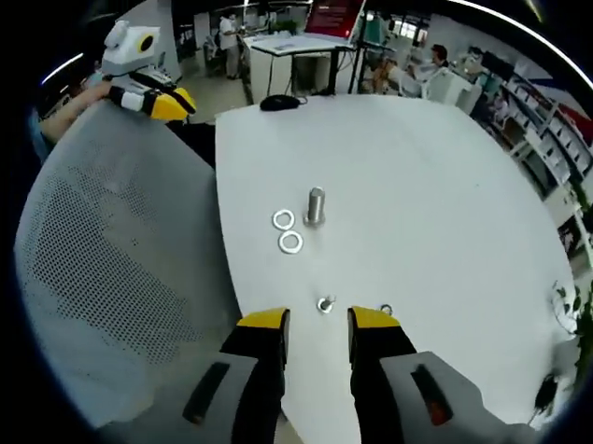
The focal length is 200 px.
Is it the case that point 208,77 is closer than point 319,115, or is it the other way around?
point 319,115

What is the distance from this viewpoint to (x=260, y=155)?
38.8 cm

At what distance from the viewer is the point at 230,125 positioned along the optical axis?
0.462 m

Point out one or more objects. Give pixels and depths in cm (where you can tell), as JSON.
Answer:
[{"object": "grey mesh chair", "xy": [120, 278]}, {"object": "white table", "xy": [418, 184], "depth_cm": 35.1}, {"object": "small bolt", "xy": [324, 304], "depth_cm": 22.8}, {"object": "black mouse", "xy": [281, 103], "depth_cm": 48.4}, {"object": "tiny ring", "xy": [385, 309]}, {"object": "short threaded stud", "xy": [316, 205], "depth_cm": 25.5}]

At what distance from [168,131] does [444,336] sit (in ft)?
1.803

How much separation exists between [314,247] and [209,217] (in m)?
0.185

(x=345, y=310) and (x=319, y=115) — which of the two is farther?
(x=319, y=115)

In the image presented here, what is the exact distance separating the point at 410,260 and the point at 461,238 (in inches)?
5.73

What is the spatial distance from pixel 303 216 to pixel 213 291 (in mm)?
178

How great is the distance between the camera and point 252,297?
0.800ft

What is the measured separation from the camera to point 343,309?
9.23 inches

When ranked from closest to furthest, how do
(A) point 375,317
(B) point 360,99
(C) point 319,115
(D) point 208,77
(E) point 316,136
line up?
(A) point 375,317 → (E) point 316,136 → (C) point 319,115 → (B) point 360,99 → (D) point 208,77

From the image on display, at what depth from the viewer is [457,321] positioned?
0.206 meters

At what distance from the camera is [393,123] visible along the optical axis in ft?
1.572

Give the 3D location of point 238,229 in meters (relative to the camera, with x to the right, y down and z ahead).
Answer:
(-0.089, 0.012, 0.297)

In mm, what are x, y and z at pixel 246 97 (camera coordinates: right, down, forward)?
(-825, -1952, 2603)

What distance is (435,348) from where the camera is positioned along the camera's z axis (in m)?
0.190

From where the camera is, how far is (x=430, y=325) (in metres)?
0.211
